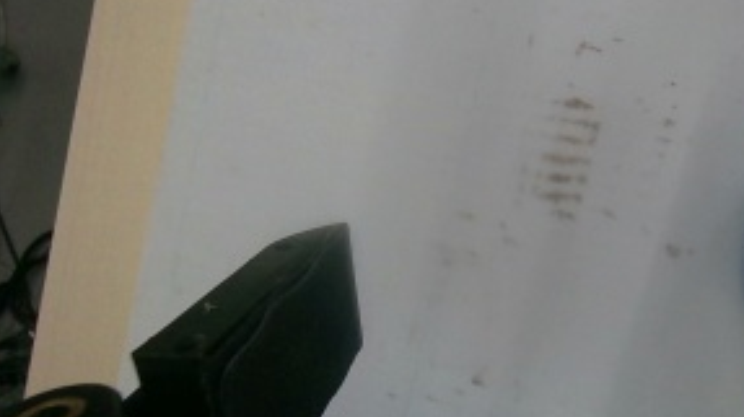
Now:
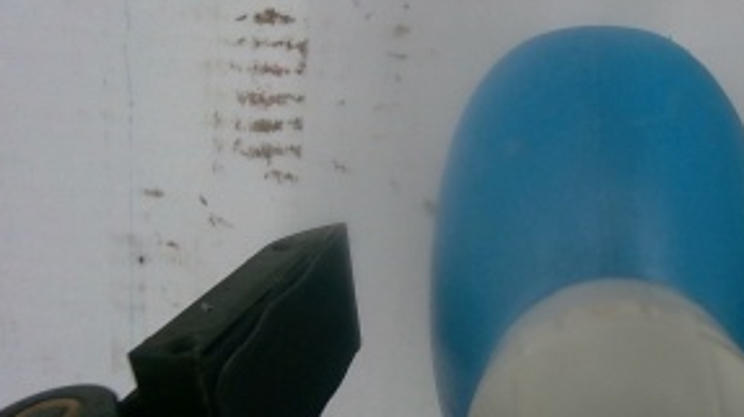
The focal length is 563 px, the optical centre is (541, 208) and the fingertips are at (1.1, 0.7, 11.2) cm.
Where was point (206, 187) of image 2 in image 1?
[506, 216]
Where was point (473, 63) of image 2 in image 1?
[717, 151]
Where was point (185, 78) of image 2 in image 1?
[507, 138]
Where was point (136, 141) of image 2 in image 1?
[463, 176]
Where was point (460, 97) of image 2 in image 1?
[704, 173]
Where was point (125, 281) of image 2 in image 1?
[432, 276]
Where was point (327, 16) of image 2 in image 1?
[616, 107]
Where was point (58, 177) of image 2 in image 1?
[402, 196]
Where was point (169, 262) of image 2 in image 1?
[468, 267]
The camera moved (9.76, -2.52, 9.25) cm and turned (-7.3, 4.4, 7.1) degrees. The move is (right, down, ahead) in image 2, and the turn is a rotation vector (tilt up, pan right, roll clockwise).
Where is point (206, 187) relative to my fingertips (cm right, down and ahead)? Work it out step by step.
In image 1: (506, 216)
Lens distortion: small
With the camera's turn undone = (506, 216) rotated by (7.3, -4.4, -7.1) degrees = (459, 151)
Disparity in x = 459 − 206 = 253 px
Pixels from centre = 459 − 541 = -82 px
Depth = (focal length × move right − pixels from centre × move ahead) / disparity = (563 × 9.76 − (-82) × 9.25) / 253 = (5494.88 − (-758.5)) / 253 = 6253.38 / 253 = 24.7 cm
Right of the camera ≈ -14.9 cm
Down from the camera ≈ -0.9 cm
Offset = (right, down, depth) − fingertips = (-14.9, -0.9, 24.7) − (1.1, 0.7, 11.2) = (-16.0, -1.6, 13.5) cm
Would closing now pinch that exact spot? no
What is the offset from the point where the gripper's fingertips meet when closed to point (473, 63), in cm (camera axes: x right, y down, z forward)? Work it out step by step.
In image 1: (717, 151)
Lens distortion: small
With the camera's turn undone = (717, 151) rotated by (7.3, -4.4, -7.1) degrees = (661, 60)
Disparity in x = 661 − 473 = 188 px
Pixels from centre = 661 − 541 = 120 px
Depth = (focal length × move right − pixels from centre × move ahead) / disparity = (563 × 9.76 − 120 × 9.25) / 188 = (5494.88 − 1110) / 188 = 4384.88 / 188 = 23.3 cm
Right of the camera = (x − centre x) × depth / focal length = (473 − 541) × 23.3 / 563 = -2.8 cm
Down from the camera = (y − centre y) × depth / focal length = (63 − 208) × 23.3 / 563 = -6.0 cm
Offset = (right, down, depth) − fingertips = (-2.8, -6.0, 23.3) − (1.1, 0.7, 11.2) = (-3.9, -6.7, 12.1) cm
Would closing now pinch that exact spot? no
